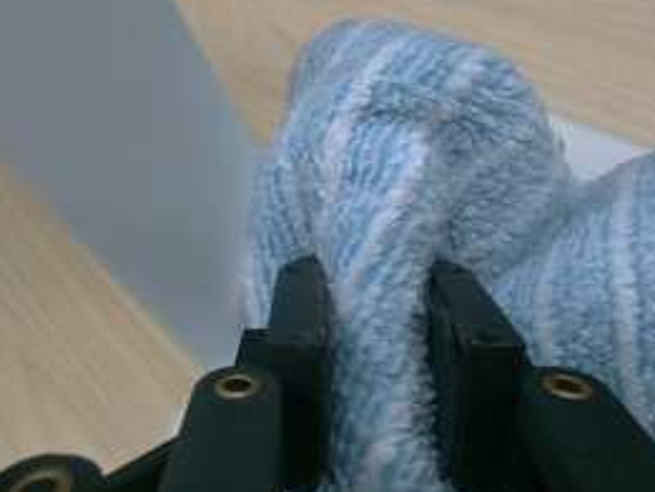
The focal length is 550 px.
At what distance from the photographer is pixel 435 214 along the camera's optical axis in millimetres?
95

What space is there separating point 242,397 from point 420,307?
3.6 centimetres

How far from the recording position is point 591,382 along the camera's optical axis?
2.73 inches

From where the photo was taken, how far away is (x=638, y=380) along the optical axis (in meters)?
0.093

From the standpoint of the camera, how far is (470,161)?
0.103 metres

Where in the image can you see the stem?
(66,124)

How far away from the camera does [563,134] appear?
210mm

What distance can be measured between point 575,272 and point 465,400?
0.137ft

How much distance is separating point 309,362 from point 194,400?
0.054 ft

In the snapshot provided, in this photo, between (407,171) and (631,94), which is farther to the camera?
(631,94)

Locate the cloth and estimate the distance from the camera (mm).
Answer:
(493, 214), 110 mm

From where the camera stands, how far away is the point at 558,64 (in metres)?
0.234

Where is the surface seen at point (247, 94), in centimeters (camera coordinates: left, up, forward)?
(3.8, 7.2, 26.0)

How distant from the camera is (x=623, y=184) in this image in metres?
0.108

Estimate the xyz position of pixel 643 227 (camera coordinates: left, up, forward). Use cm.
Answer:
(-5.6, 0.3, 9.7)

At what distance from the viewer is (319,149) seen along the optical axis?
104mm

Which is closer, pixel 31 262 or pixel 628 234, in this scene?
pixel 628 234

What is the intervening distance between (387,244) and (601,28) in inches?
8.25

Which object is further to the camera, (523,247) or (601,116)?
(601,116)
